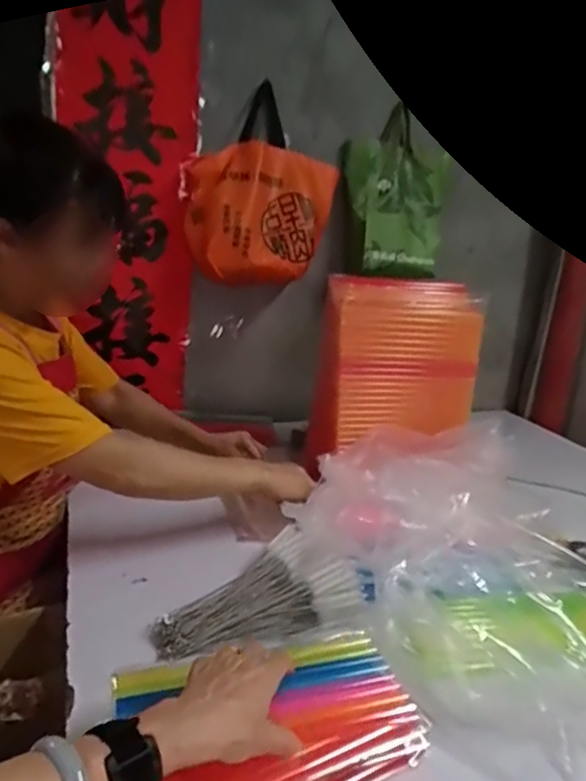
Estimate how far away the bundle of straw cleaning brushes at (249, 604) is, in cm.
73.6
